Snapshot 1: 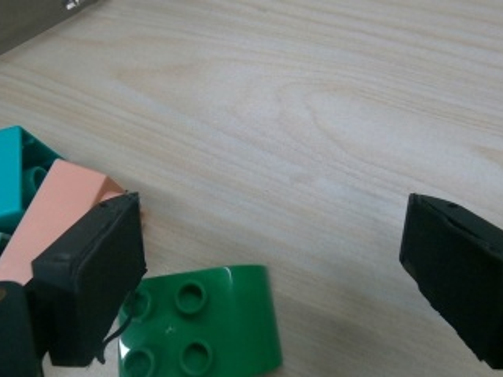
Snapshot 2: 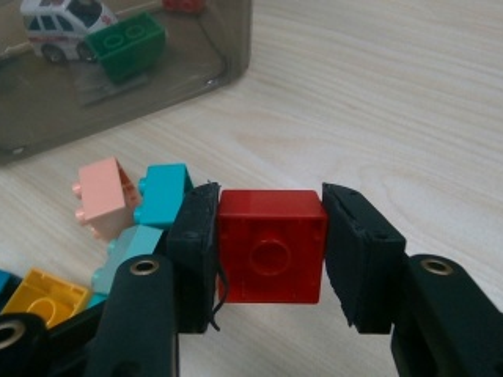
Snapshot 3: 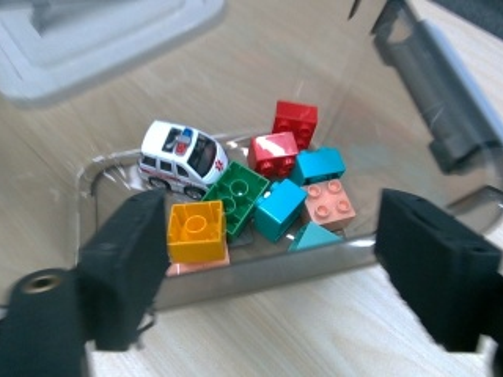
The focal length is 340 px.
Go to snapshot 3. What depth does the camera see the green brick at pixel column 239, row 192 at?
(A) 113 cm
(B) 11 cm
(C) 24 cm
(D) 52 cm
C
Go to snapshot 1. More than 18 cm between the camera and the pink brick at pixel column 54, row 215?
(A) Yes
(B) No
B
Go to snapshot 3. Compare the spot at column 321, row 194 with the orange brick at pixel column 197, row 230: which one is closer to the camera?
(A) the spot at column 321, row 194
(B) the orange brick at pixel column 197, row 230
B
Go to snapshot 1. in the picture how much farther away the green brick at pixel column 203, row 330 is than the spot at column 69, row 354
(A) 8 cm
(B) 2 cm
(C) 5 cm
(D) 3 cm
D
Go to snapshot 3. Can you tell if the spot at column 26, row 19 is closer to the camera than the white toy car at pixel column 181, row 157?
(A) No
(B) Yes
A
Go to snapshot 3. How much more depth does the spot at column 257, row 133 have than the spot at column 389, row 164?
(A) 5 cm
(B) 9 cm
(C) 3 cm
B
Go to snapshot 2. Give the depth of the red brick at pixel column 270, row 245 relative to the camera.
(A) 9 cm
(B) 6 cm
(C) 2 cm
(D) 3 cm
A
